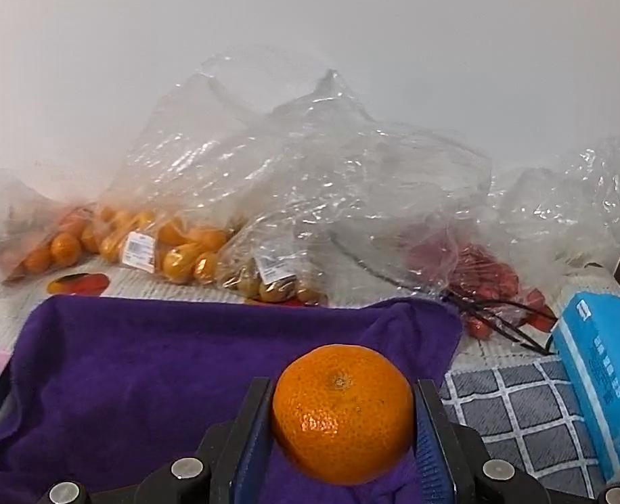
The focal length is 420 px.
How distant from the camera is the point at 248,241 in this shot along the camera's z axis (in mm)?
404

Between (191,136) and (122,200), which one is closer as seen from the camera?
(191,136)

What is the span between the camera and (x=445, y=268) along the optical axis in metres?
0.363

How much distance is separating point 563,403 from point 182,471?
11.93 inches

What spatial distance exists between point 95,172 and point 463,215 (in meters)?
0.447

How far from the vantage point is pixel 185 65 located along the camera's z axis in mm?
419

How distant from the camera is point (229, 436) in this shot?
0.281 ft

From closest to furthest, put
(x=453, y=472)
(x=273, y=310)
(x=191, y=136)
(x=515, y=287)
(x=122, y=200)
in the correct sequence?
1. (x=453, y=472)
2. (x=273, y=310)
3. (x=515, y=287)
4. (x=191, y=136)
5. (x=122, y=200)

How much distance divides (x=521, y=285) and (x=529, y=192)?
110 millimetres

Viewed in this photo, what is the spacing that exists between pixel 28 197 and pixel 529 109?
57.2 centimetres

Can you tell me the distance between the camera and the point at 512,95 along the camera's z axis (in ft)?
1.319

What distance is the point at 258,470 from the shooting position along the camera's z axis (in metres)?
0.083

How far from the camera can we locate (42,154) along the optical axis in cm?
48.3

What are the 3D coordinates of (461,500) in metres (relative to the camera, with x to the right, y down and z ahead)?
(0.028, 0.046, 0.063)

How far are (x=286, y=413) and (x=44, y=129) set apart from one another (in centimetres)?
54.9

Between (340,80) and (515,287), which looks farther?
(340,80)

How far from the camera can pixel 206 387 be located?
30.7 centimetres

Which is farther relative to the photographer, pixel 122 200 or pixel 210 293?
pixel 122 200

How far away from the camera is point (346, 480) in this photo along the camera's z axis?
3.66 inches

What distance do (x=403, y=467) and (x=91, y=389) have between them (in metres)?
0.252

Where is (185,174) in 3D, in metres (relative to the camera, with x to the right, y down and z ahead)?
(-0.131, -0.082, 0.422)

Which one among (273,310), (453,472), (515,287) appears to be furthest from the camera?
(515,287)

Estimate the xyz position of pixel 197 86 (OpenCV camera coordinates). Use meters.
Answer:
(-0.102, -0.149, 0.346)
